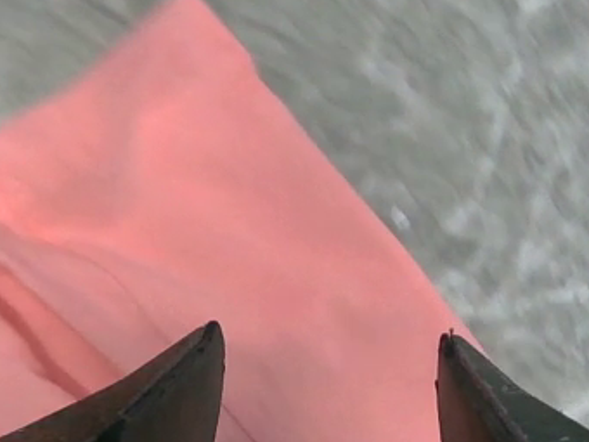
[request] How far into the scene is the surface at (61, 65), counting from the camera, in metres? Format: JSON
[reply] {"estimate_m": 0.219}
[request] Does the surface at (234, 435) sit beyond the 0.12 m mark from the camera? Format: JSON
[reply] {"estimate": true}
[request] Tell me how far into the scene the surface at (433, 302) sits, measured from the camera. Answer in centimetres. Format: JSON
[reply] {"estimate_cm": 26.8}
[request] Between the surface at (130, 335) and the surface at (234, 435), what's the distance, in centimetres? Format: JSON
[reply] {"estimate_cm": 5.1}
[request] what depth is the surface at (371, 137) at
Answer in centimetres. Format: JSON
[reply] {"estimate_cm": 26.0}
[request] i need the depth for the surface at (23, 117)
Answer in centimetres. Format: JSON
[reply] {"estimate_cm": 21.4}
